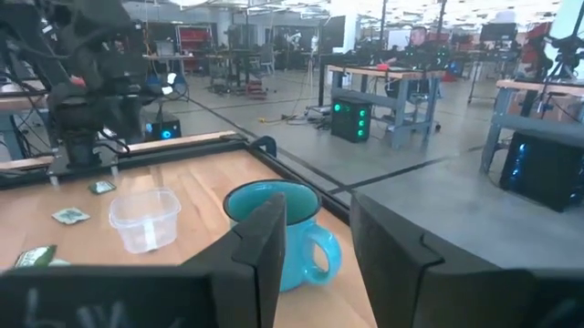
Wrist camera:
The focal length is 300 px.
Input: Taking 3 meters as the threshold, is the spot at <300, 21> beyond it from the camera? Reply YES or NO.
Output: YES.
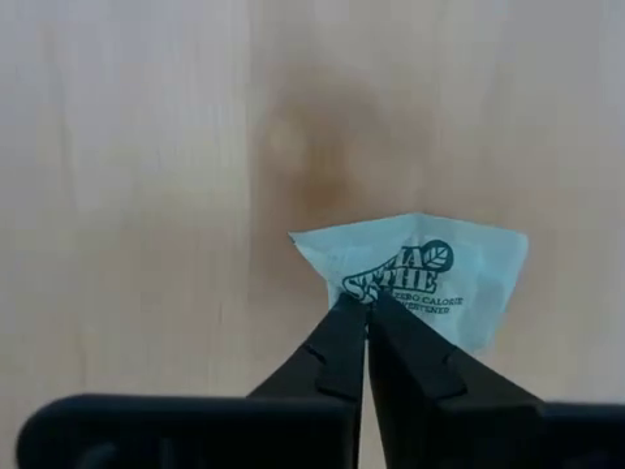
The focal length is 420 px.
Input: Taking 0.2 meters as the threshold, is the spot at <458, 51> beyond it from the camera? Reply YES or NO.
Output: NO.
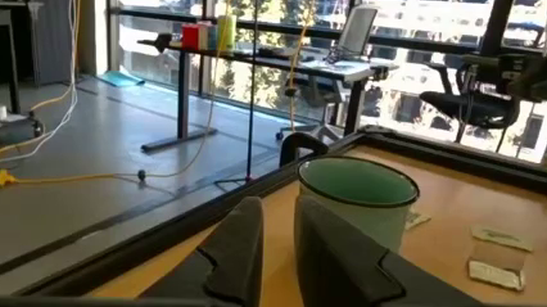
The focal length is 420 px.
Input: Taking 0.96 meters as the threshold, is the spot at <459, 231> beyond it from the camera? Reply YES or NO.
Output: NO.
